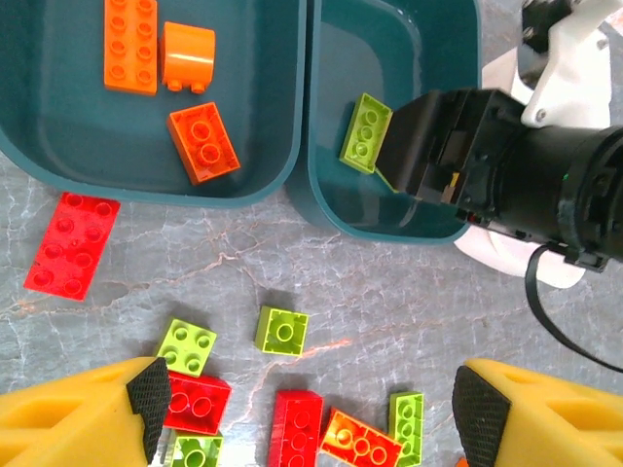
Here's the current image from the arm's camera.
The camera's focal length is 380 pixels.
Q1. Would the claim 'the long green brick @ [371, 119] sits to the left of the orange lego @ [201, 141] from the camera's view' be a mistake?
A1. yes

Q2. To drag a cursor across this photo from the orange lego @ [201, 141] to the long green brick @ [371, 119], which way would you move the mouse, right or left?
A2. right

